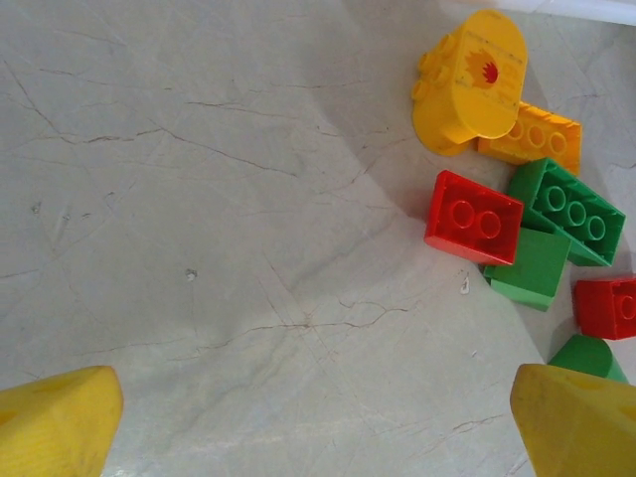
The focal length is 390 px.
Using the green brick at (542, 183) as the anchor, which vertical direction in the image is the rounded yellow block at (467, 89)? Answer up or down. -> Up.
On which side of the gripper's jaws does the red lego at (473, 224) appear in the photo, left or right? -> Right.
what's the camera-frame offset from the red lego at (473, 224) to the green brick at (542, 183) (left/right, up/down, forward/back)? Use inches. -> 1.8 in right, 0.9 in up, 0.9 in forward.
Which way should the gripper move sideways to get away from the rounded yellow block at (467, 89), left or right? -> Left.
